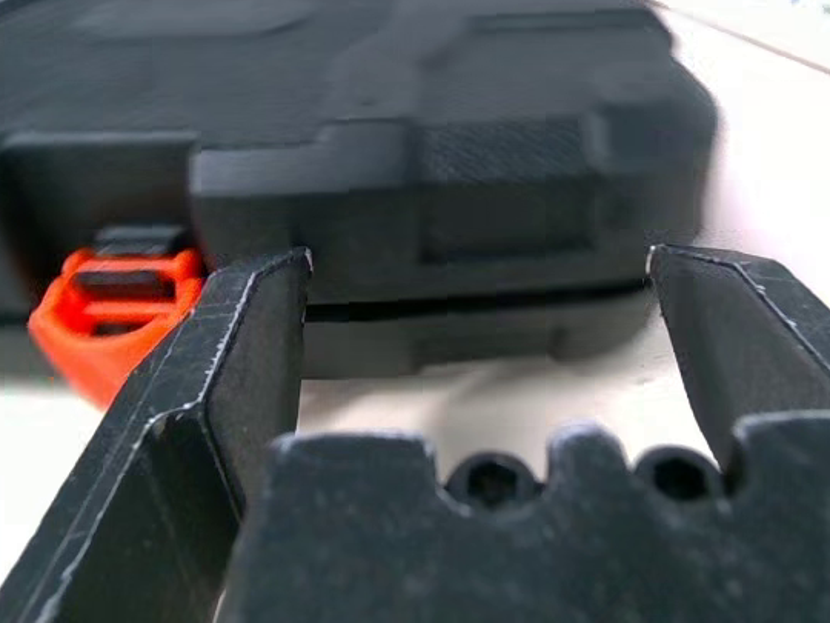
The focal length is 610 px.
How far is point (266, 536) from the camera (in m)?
0.046
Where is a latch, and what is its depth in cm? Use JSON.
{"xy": [111, 306], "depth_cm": 11.2}
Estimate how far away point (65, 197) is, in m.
0.111
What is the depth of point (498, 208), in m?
0.109
